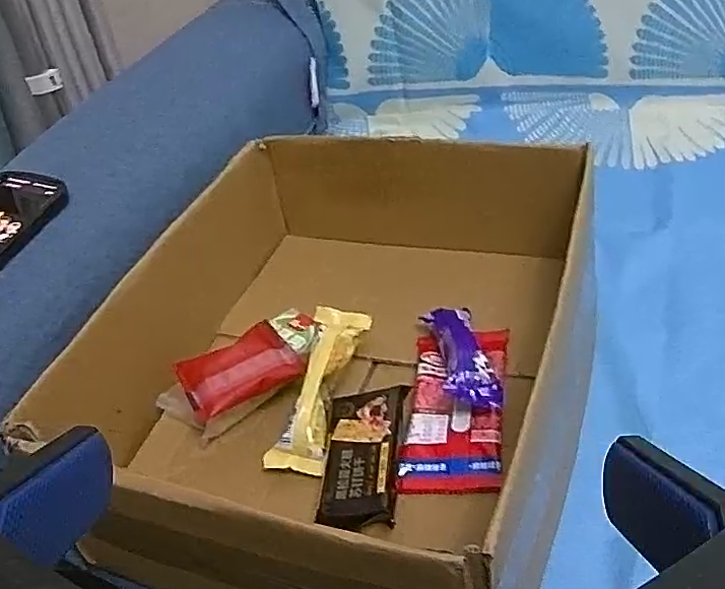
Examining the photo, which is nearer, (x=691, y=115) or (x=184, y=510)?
(x=184, y=510)

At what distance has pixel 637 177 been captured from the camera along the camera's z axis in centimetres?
68.6

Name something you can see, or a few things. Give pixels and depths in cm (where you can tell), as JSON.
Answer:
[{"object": "yellow bar", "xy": [316, 391], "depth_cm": 46.6}, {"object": "red packet", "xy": [453, 421], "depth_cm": 45.2}, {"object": "open cardboard box", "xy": [553, 310]}, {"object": "red pouch", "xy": [237, 373], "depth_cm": 48.0}, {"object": "dark chocolate bar", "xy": [363, 473], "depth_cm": 42.6}, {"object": "purple wrapper", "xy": [463, 358], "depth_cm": 45.5}]

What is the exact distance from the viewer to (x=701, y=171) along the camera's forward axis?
26.45 inches

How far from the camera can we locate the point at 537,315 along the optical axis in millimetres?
531

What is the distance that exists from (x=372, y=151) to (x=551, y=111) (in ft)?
0.987

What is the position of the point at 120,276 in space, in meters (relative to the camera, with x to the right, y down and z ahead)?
(-0.172, -0.012, 0.522)

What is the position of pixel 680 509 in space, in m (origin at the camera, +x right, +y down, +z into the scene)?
(0.045, 0.031, 0.098)

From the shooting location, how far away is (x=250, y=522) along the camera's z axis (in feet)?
1.051

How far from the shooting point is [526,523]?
13.25 inches

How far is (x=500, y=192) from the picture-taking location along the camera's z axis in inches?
22.06

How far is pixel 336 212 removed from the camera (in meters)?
0.632

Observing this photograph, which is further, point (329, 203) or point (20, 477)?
point (329, 203)

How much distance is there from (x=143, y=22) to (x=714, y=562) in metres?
1.248

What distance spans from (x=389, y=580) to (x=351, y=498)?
105mm

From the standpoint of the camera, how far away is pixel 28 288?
1.538ft

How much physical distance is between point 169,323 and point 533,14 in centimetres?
51.0
